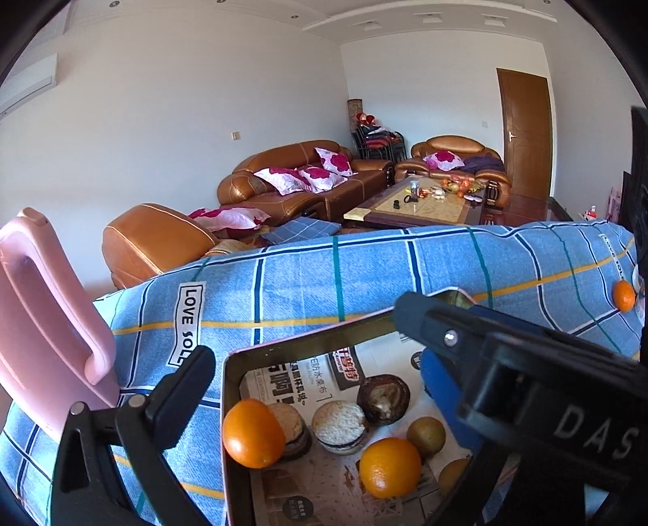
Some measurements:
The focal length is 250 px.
depth of the point at <326, 136>
(Unit: cm)
=> 318
Distance of the point at <201, 361> from the lens? (Unit: cm)
=> 9
Ranking the point at <378, 135> and the point at <192, 317> by distance from the camera, which comes out farther?
=> point at <378, 135>
I need the depth offset of the point at <322, 109> relative to the point at <468, 150>, please. (Unit: cm)
=> 41
Need depth of the point at <345, 226> from the camera. (Unit: cm)
=> 138
How far apart are the point at <468, 150> and the point at <378, 135> in real space, point to point? (Unit: cm)
=> 133
